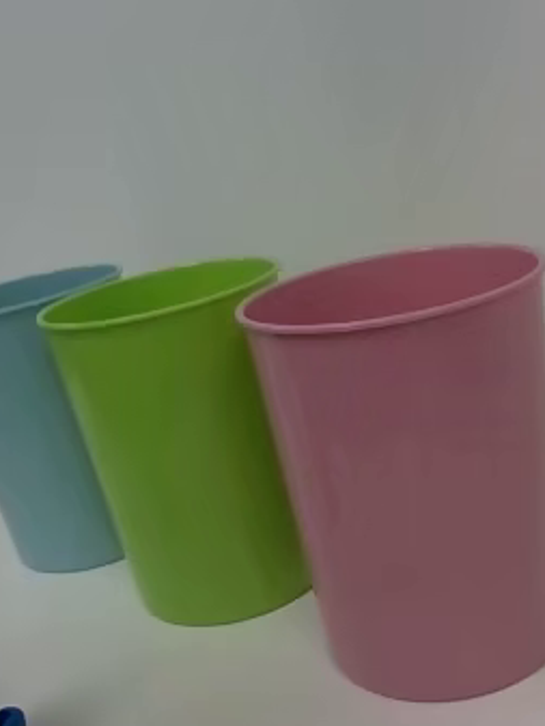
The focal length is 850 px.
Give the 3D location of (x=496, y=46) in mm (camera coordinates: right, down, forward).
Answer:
(149, -208, 583)

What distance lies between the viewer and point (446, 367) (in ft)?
1.28

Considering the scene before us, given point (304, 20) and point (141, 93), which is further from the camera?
point (141, 93)

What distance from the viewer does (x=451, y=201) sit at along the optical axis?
639 mm

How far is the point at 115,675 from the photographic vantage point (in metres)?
0.55

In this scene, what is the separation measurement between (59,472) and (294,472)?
0.28 metres

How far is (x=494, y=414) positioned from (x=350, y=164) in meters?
0.33

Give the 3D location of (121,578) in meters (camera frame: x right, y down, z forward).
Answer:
(-0.121, 0.173, 0.672)

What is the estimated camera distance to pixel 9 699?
0.54 meters

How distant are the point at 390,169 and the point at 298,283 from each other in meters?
0.19

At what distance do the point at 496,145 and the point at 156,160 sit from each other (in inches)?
13.35

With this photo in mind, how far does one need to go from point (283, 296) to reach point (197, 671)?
24.3cm

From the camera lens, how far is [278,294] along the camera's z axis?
1.673 feet

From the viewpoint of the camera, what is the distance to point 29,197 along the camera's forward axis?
95.9cm

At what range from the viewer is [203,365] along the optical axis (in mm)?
526

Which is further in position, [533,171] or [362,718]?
[533,171]

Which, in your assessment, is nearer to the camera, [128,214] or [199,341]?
[199,341]

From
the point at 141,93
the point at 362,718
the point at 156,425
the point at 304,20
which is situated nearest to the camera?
the point at 362,718

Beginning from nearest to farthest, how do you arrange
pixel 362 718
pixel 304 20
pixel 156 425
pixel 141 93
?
pixel 362 718 < pixel 156 425 < pixel 304 20 < pixel 141 93

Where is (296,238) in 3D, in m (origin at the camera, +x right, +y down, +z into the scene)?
(0.021, -0.104, 0.742)

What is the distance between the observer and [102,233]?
0.90m

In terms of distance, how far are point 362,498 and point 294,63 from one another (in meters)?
0.40

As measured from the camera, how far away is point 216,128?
2.488ft
